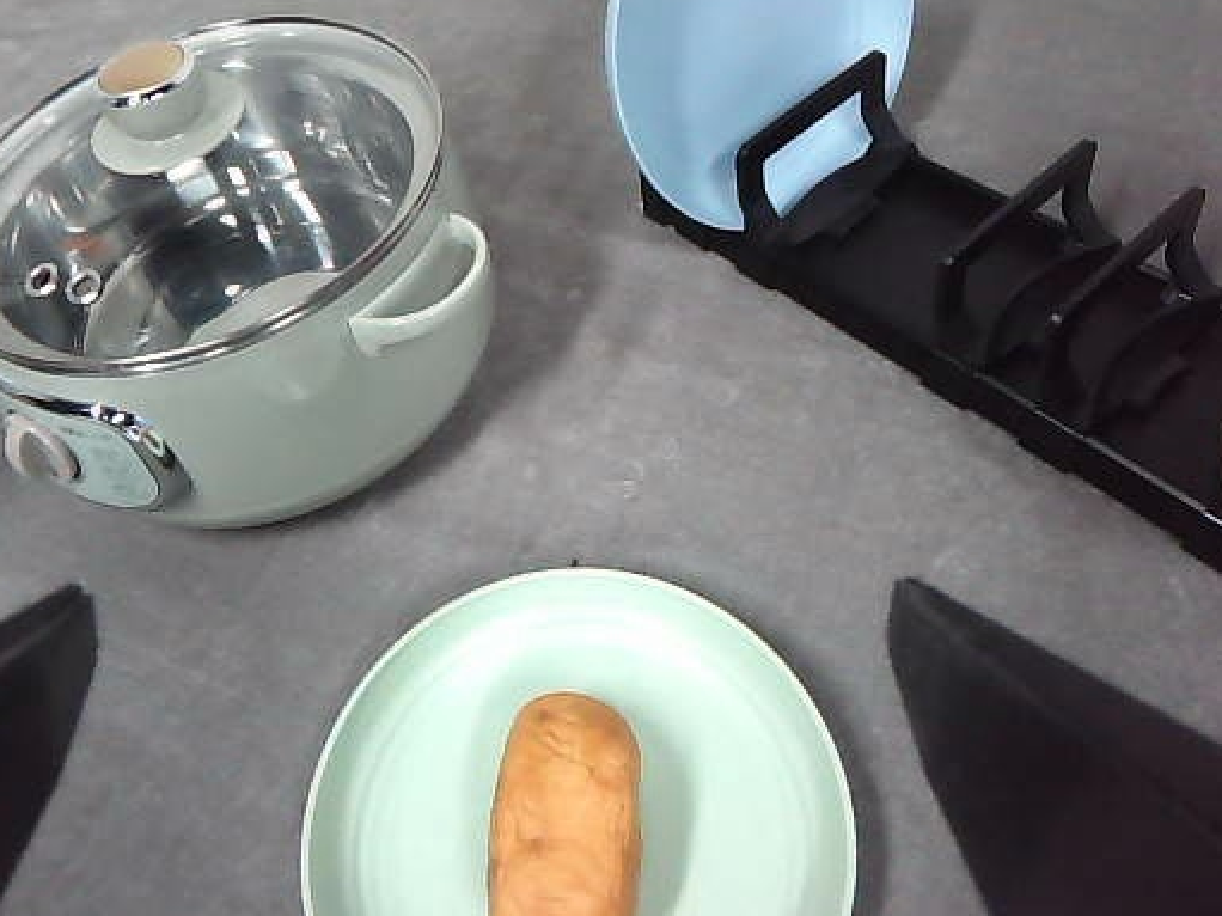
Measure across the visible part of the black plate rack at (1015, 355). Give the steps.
Physical size ≈ 12.9 cm
Edges: (932, 389), (1086, 141)
Size in pixels = √((1086 - 932)² + (389 - 141)²) = 292 px
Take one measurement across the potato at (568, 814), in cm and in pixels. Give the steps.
Physical size ≈ 4.9 cm
Edges: (493, 814), (637, 814)
Size in pixels = 637 - 493 = 144 px
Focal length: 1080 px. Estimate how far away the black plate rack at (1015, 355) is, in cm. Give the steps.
Distance = focal length · physical size / size in pixels = 1080 · 12.9 / 292 = 47.7 cm
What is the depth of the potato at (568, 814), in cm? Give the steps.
Distance = focal length · physical size / size in pixels = 1080 · 4.9 / 144 = 36.8 cm
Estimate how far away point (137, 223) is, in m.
0.56
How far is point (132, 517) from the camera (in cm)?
54.9
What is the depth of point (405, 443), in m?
0.50
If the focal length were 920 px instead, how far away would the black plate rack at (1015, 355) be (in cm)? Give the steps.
Distance = focal length · physical size / size in pixels = 920 · 12.9 / 292 = 40.6 cm
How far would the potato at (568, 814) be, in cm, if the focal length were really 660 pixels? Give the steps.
Distance = focal length · physical size / size in pixels = 660 · 4.9 / 144 = 22.5 cm
